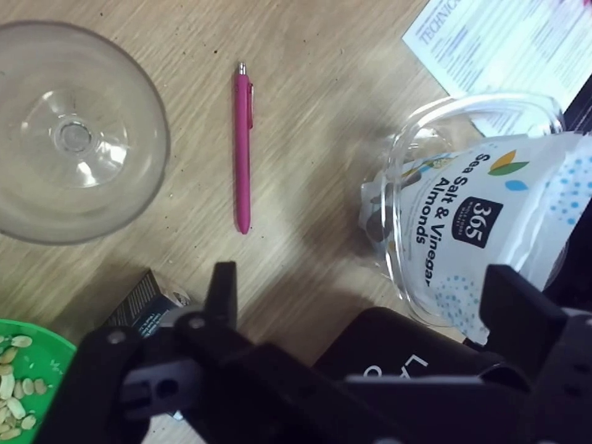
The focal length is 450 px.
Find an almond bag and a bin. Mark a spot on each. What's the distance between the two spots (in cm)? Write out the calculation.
Almond bag: pixel (466, 218), depth ≈ 34.8 cm
Bin: pixel (396, 345), depth ≈ 39.4 cm
Offset in the image plane ≈ 11.8 cm
Depth offset = 39.4 - 34.8 = 4.6 cm
Straight-line distance = √(offset in the image plane² + depth offset²) = √(11.8² + 4.6²) = 12.7 cm
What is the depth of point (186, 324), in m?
0.113
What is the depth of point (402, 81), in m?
0.442
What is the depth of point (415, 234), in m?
0.386
